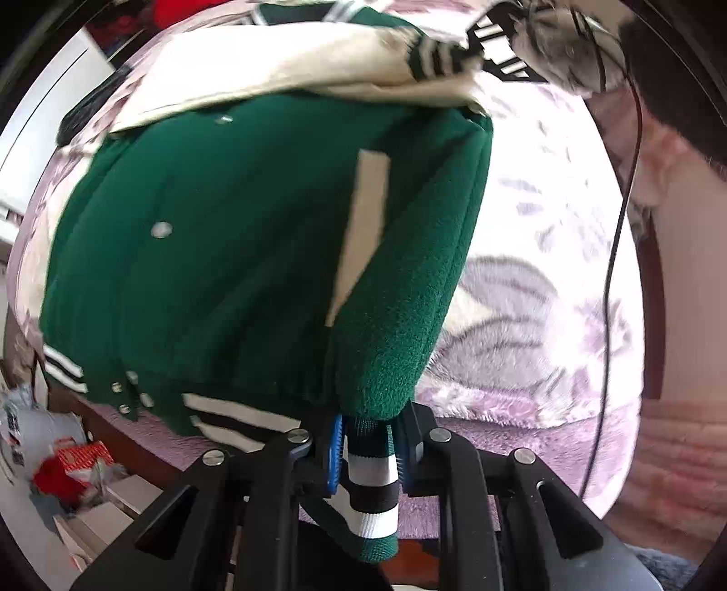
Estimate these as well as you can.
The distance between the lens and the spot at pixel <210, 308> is 17 cm.
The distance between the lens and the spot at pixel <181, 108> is 18 cm.
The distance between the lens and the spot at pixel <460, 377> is 20 cm.
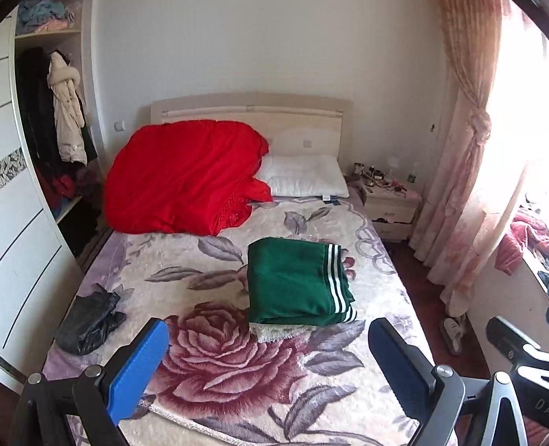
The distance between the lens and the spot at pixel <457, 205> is 126 cm.
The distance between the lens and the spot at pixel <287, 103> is 149 cm.
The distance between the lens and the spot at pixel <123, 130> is 157 cm.
